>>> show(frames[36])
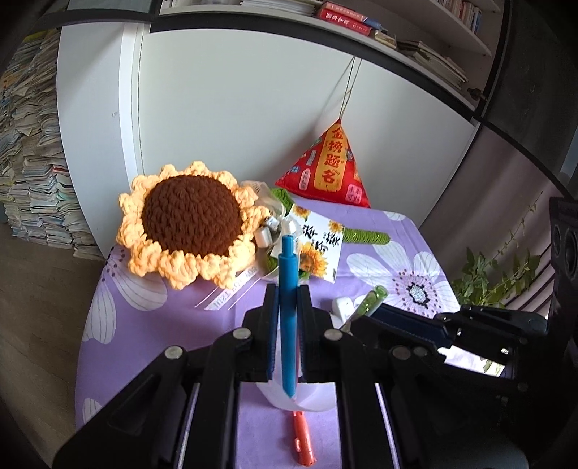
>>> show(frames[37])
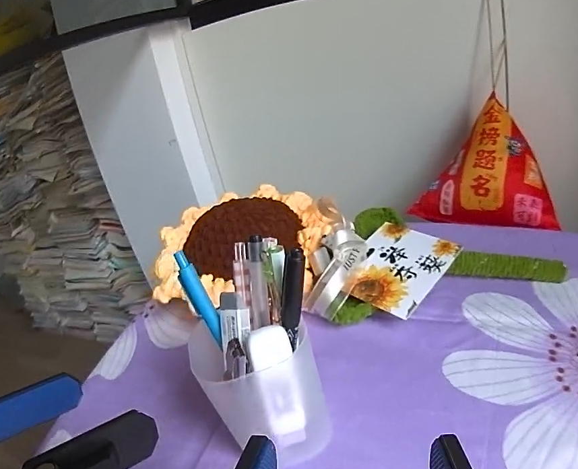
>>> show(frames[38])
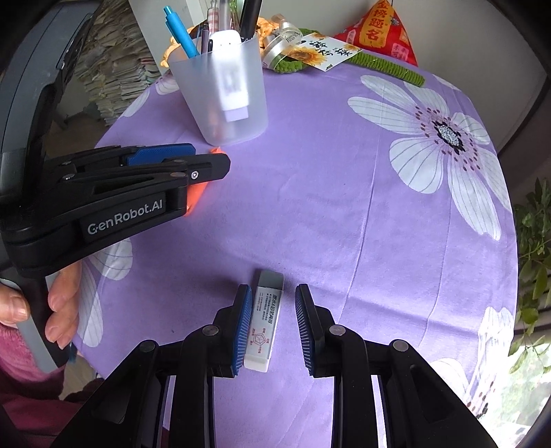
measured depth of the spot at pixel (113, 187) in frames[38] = 0.074 metres.
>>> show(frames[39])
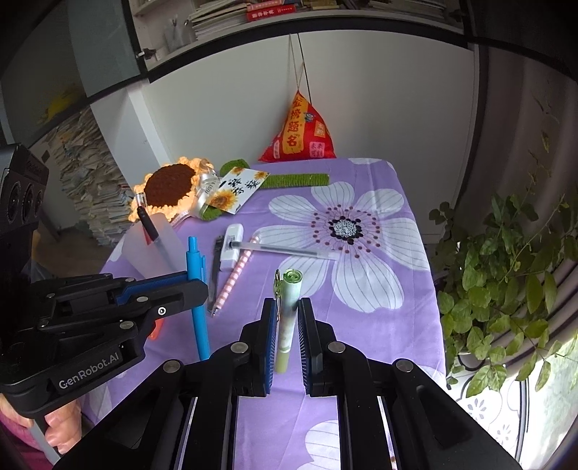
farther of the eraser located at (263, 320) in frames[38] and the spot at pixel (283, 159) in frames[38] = The spot at pixel (283, 159) in frames[38].
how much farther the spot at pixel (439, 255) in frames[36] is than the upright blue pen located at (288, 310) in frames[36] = 0.674 metres.
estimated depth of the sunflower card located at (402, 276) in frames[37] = 0.358 metres.
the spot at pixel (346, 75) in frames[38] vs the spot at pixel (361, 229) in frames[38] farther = The spot at pixel (346, 75) in frames[38].
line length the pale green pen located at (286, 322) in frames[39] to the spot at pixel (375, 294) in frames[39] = 0.147 metres.
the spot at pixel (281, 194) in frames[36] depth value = 0.371 metres.
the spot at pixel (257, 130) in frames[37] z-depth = 0.731 metres.
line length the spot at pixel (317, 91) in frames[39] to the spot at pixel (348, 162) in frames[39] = 0.263 metres.
